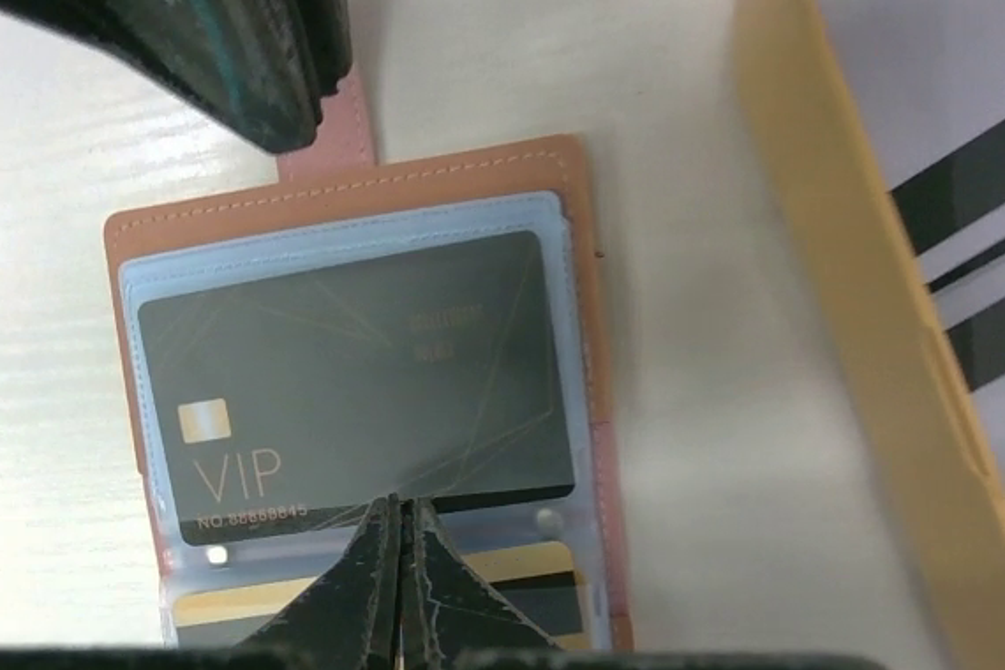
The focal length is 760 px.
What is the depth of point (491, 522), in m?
0.158
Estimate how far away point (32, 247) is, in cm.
17.3
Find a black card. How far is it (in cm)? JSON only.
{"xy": [358, 378], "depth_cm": 15.7}
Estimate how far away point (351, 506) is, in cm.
16.1
